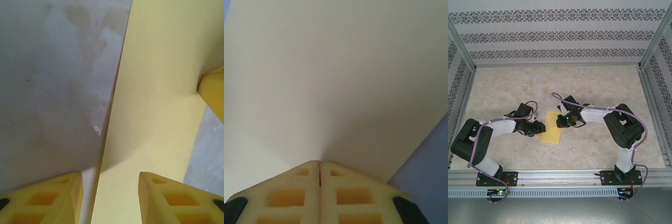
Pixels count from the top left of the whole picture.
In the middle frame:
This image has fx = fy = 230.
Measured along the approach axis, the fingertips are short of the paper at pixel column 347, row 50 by 0.4 in.
